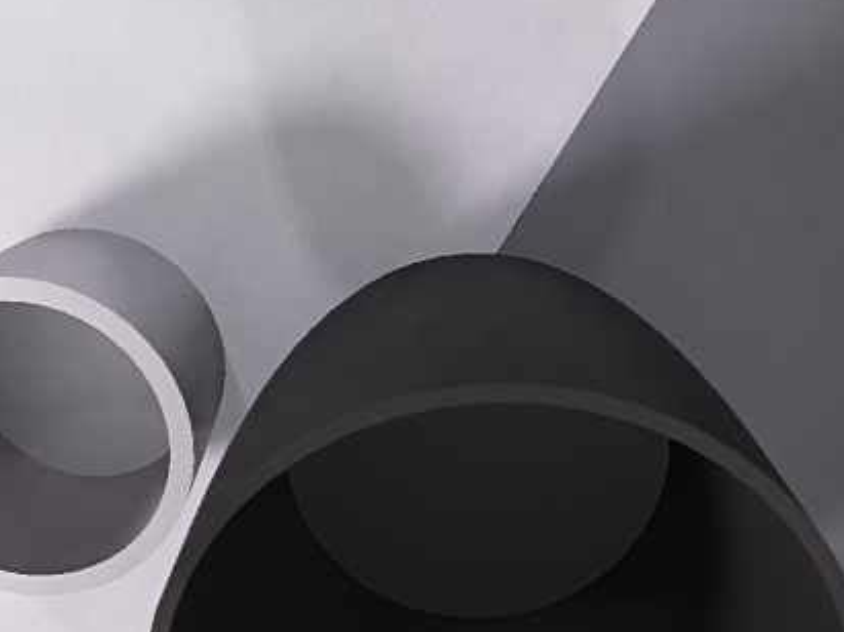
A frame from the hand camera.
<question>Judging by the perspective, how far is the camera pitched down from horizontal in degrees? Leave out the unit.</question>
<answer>73</answer>
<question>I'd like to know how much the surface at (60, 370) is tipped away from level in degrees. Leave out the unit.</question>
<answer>0</answer>
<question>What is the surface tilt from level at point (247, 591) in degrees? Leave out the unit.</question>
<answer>86</answer>
